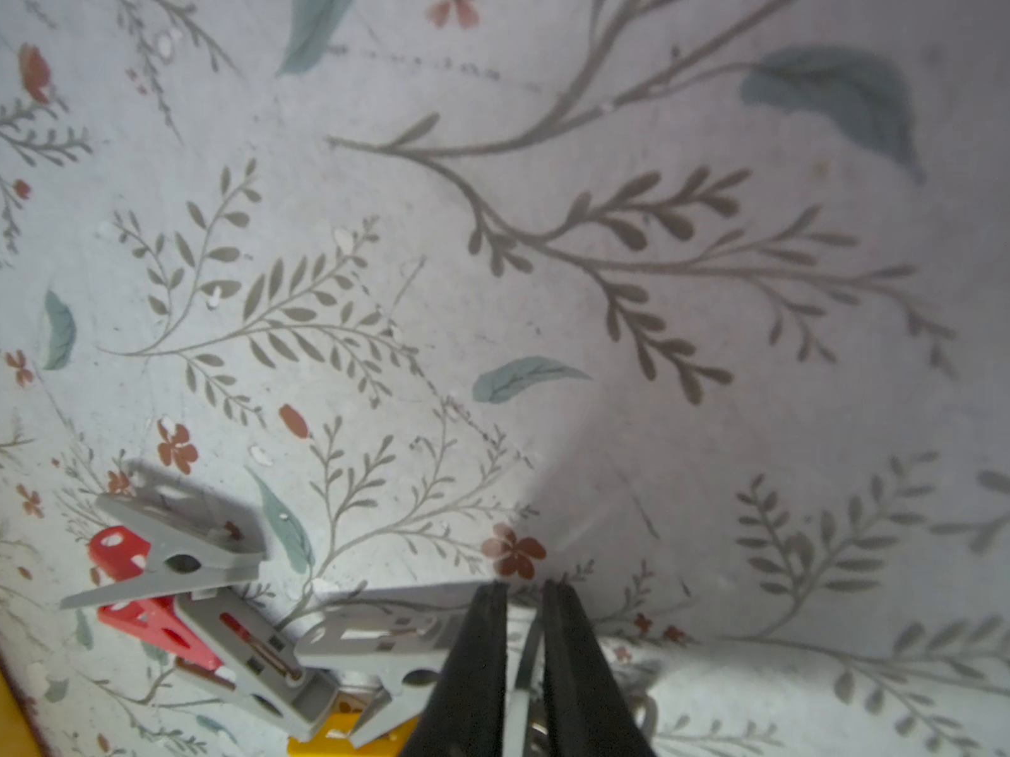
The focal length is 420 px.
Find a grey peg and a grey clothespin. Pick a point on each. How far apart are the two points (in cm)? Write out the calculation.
Grey peg: at (396, 648), depth ~ 10.3 cm
Grey clothespin: at (282, 692), depth ~ 12.2 cm
Gap across the image ~ 4.5 cm
Depth gap = 12.2 - 10.3 = 1.9 cm
Straight-line distance = sqrt(gap across the image**2 + depth gap**2) = sqrt(4.5**2 + 1.9**2) = 4.9 cm
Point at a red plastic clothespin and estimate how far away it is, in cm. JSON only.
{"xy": [118, 550], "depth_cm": 13.5}
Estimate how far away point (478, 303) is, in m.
0.085
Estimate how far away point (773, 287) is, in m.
0.069
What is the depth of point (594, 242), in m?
0.076
